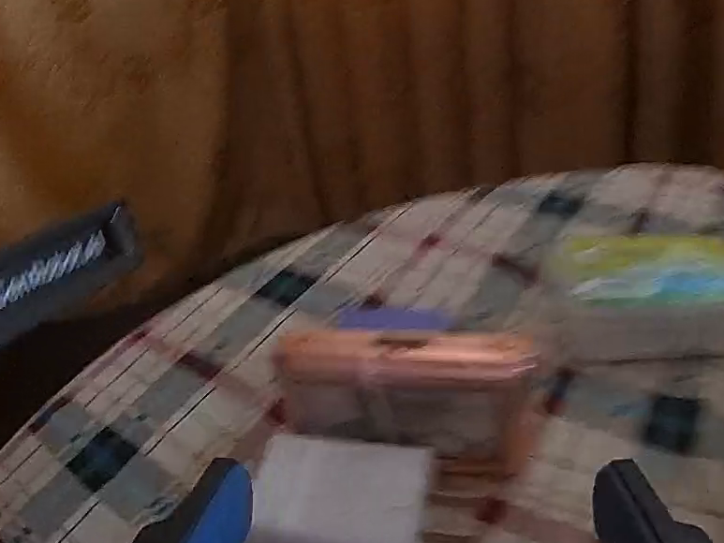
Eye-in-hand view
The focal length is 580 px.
Can you estimate how wide the pinkish-brown case at [413, 396] actually is?
It's about 1.3 in across.

Tell me the actual length of the pinkish-brown case at [413, 396].
Estimated 2.9 in.

How far apart are the pinkish-brown case at [413, 396] and the green-and-blue pack at [666, 285] in real space, point to point?
The distance is about 4.1 in.

Which is nearer to us in this shot, the green-and-blue pack at [666, 285] or the pinkish-brown case at [413, 396]?
That would be the pinkish-brown case.

